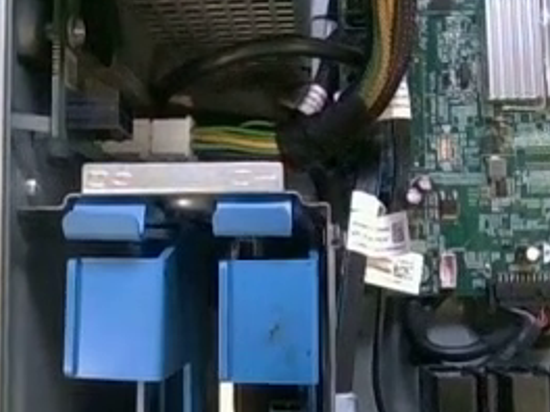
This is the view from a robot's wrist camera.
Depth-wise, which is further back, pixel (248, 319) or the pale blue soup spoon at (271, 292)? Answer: pale blue soup spoon not found
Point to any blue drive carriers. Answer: (196, 298)
